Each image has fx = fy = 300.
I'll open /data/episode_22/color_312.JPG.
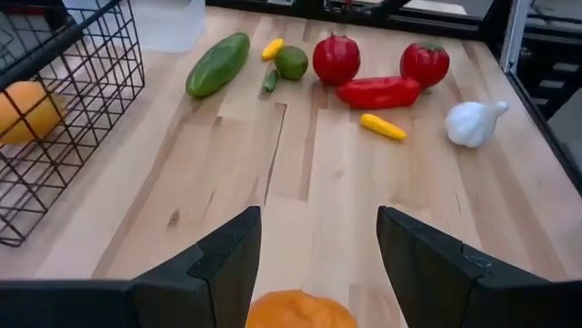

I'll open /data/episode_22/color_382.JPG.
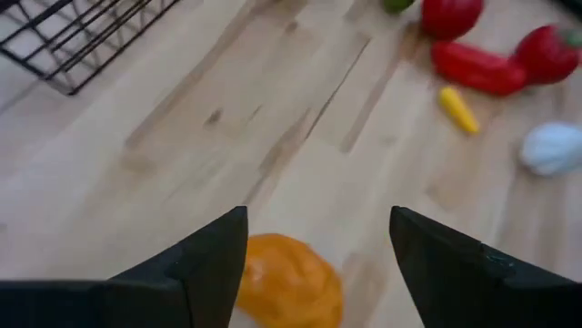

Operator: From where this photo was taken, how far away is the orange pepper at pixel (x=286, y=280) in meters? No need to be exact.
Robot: Around 0.20 metres.
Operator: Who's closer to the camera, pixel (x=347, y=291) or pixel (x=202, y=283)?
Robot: Pixel (x=202, y=283) is closer to the camera.
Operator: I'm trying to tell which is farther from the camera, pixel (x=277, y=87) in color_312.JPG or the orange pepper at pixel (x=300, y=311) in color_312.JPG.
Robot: Pixel (x=277, y=87) in color_312.JPG, by depth.
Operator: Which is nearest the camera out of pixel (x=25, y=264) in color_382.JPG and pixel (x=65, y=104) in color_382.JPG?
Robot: Pixel (x=25, y=264) in color_382.JPG, I think.
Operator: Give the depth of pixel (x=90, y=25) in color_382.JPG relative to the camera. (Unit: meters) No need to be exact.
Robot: Roughly 0.28 metres from the viewpoint.
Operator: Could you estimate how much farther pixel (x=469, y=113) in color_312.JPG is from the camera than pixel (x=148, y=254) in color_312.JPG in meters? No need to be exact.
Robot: Pixel (x=469, y=113) in color_312.JPG is 0.10 metres farther back.
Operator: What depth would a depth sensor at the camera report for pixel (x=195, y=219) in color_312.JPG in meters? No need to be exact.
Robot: Close to 0.29 metres.
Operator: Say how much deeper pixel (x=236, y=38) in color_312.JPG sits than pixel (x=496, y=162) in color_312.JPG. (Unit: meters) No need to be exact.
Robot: Around 0.08 metres deeper.
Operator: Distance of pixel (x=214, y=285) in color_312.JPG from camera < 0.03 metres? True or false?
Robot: false
